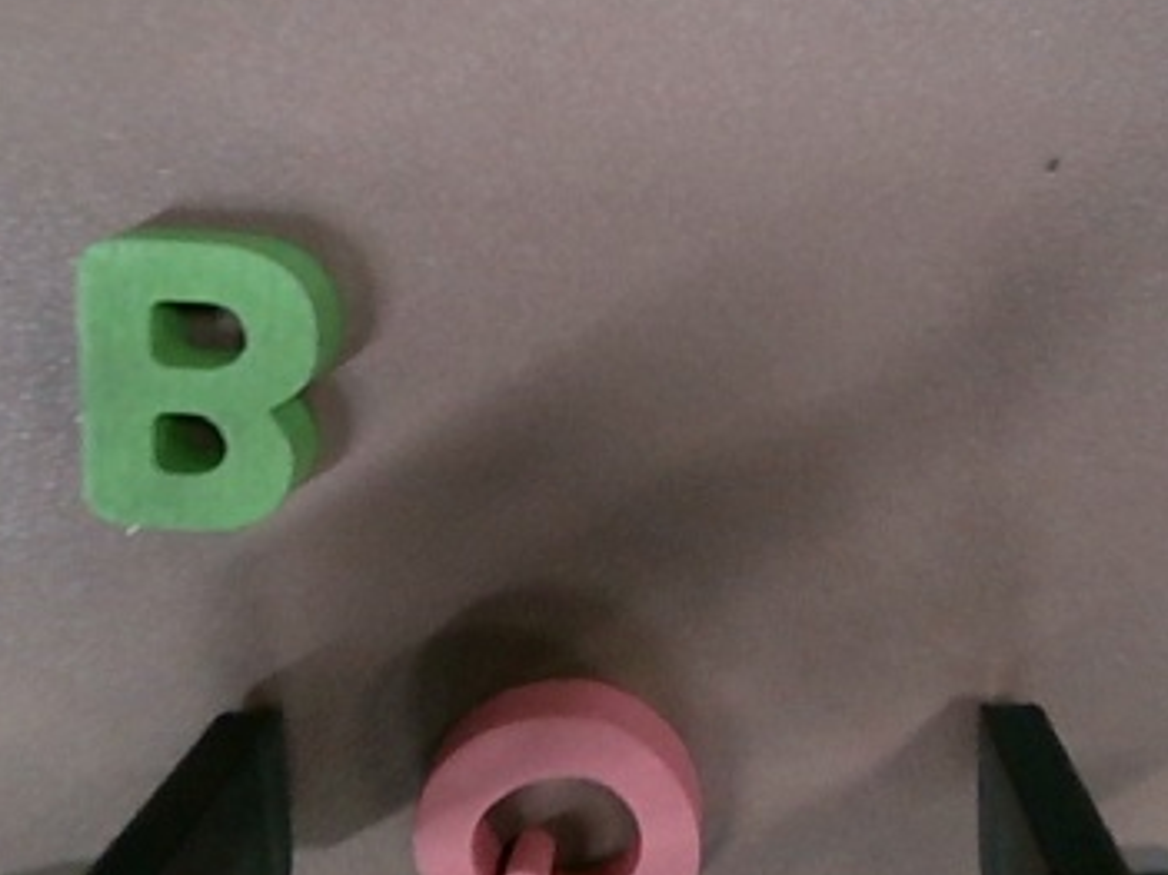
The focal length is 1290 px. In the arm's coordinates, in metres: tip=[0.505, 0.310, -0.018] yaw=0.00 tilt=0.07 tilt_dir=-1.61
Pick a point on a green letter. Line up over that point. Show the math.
Green letter: at (194, 430)
Going straight down, the gripper lands at: (631, 740)
Offset right in the image ≈ -0.046 m
Offset up in the image ≈ 0.046 m
Image right, in the arm's axes = (cos(yaw), sin(yaw)) = (cos(0.00), sin(0.00)) = (1.000, 0.000)
Image up, in the arm's axes = (-sin(yaw), cos(yaw)) = (0.000, 1.000)
Move = offset right * image right + offset up * image up = -0.046 * (1.000, 0.000) + 0.046 * (0.000, 1.000) = (-0.046, 0.046) m
New position = tip + move = (0.505, 0.310) + (-0.046, 0.046) = (0.459, 0.356) m
Length of the move = sqrt((-0.046)^2 + 0.046^2) = 0.065 m
Lined up before moving (within 0.02 m)? 0.065 >= 0.02, so no
